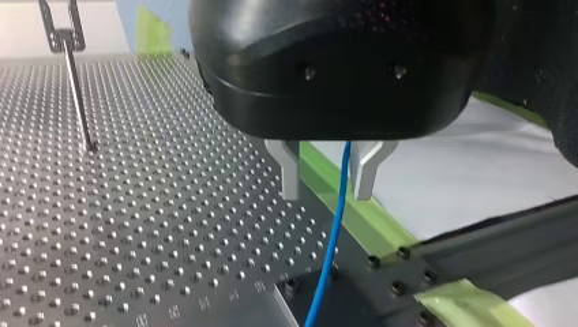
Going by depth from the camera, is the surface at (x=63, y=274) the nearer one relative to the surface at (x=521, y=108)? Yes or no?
Yes

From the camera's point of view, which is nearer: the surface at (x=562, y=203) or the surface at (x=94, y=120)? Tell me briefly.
Going with the surface at (x=562, y=203).

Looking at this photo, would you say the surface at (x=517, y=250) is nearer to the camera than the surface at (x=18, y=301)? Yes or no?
No

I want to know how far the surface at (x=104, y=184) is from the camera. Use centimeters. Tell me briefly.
Close to 39.8 cm.

